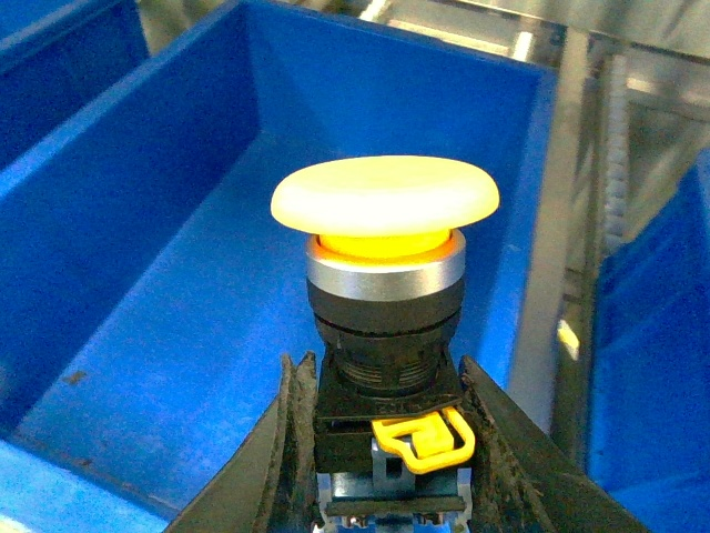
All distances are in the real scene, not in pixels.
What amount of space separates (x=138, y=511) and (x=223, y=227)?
0.353 metres

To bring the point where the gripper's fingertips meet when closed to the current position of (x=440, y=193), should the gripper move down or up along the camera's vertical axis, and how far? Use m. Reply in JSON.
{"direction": "up", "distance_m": 0.035}

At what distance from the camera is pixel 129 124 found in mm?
354

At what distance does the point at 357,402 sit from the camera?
8.2cm

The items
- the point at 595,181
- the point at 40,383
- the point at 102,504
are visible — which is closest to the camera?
the point at 102,504

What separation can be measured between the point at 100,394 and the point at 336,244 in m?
0.359

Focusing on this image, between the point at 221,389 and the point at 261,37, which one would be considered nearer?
the point at 221,389

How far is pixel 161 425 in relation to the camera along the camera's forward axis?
34.4 cm

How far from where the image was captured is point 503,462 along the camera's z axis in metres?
0.073

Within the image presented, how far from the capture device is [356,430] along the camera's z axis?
81 millimetres

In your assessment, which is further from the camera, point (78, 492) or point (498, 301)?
point (498, 301)

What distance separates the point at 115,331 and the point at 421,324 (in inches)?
15.30

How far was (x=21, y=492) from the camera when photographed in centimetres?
17.1

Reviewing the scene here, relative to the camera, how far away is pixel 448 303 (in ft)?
0.261

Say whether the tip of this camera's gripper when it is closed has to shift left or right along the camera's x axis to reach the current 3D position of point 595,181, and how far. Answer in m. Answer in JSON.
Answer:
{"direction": "right", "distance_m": 0.322}

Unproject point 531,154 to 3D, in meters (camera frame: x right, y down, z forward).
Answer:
(0.144, -0.096, 0.360)

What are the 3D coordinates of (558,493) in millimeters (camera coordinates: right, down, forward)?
(30, 32, 64)

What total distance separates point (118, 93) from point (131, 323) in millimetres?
195

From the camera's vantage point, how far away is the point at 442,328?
0.263 ft

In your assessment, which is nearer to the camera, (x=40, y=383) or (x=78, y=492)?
(x=78, y=492)

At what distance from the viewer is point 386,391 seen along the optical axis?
0.269 feet

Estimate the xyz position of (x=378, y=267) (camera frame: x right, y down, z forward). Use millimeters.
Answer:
(4, -1, 74)

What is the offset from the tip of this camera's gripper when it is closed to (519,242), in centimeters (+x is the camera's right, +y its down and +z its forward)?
(10.0, -4.2, 19.0)

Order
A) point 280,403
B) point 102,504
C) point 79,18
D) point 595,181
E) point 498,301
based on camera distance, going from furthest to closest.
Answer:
point 595,181 → point 79,18 → point 498,301 → point 102,504 → point 280,403

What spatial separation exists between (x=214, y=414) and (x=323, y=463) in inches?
12.01

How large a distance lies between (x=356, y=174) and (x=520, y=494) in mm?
59

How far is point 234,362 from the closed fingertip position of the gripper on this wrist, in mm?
313
